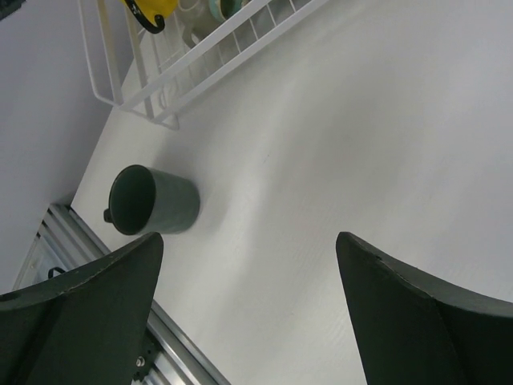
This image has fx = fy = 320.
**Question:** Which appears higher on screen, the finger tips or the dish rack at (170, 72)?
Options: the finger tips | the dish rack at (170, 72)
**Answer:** the dish rack at (170, 72)

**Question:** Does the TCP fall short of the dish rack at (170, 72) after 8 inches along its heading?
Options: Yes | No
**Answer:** Yes

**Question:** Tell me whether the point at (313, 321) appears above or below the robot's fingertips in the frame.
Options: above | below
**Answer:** below

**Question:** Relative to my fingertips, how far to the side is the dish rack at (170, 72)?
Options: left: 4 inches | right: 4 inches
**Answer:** left: 4 inches

